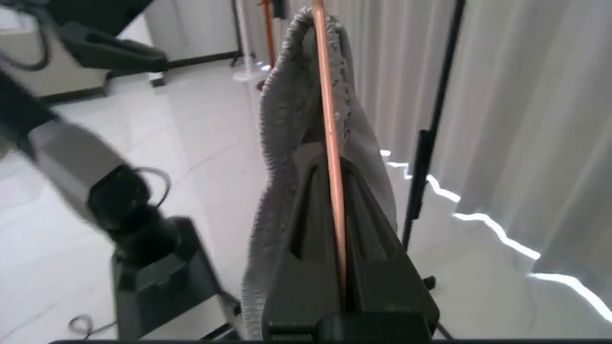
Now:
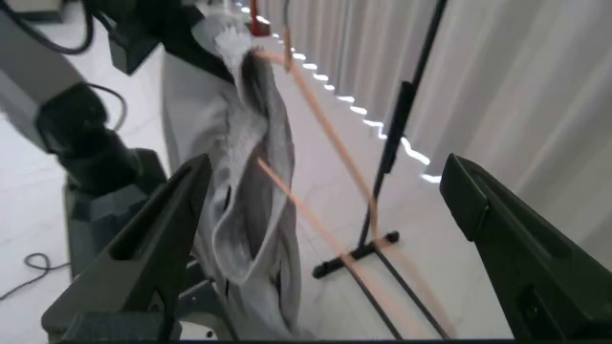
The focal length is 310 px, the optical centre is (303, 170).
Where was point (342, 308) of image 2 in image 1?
out of view
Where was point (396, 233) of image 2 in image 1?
[432, 279]
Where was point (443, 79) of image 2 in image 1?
[462, 118]
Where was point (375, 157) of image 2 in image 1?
[403, 199]
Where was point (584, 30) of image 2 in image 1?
[600, 61]
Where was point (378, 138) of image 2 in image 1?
[404, 179]
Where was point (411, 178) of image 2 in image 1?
[442, 218]
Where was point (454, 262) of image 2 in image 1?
[500, 307]
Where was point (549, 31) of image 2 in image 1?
[563, 65]
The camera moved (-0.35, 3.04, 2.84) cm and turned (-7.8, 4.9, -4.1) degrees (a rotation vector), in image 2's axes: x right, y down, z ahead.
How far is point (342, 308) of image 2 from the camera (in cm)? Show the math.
In image 1: out of view, so can't triangulate
Estimated depth ≈ 107.6 cm
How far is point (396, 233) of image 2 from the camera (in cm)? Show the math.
In image 1: (432, 279)
Lens distortion: small
With the camera's turn undone = (432, 279) rotated by (7.8, -4.9, 4.1) degrees = (392, 238)
Parallax in y = 238 − 233 = 5 px, too small to triangulate
Estimated depth ≈ 128.8 cm
